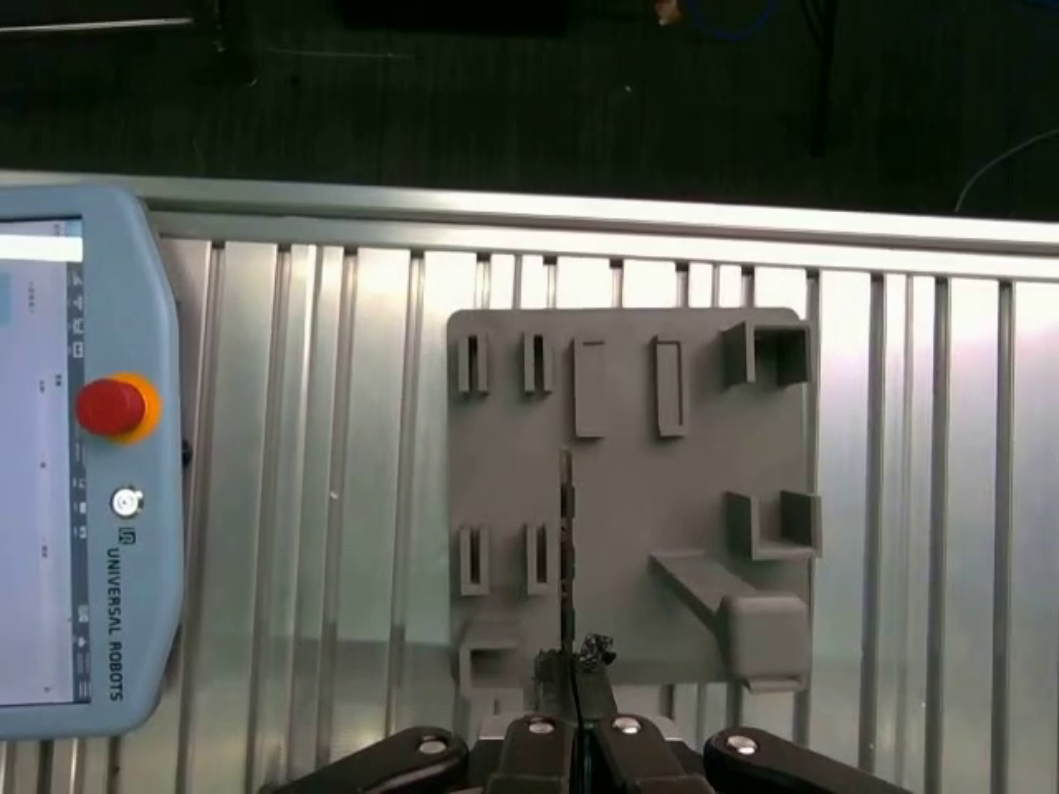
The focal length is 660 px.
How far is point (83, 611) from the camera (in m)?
0.343
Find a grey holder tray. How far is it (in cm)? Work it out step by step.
Location: (674, 406)
Edges: (631, 312), (637, 682)
Span in the image = sqrt((637 - 631)**2 + (682 - 312)**2) = 370 px
Actual span ~ 21.4 cm
Depth = focal length * actual span / span in the image = 660 * 21.4 / 370 = 38.2 cm
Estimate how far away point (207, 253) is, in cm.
38.5
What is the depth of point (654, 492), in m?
0.378
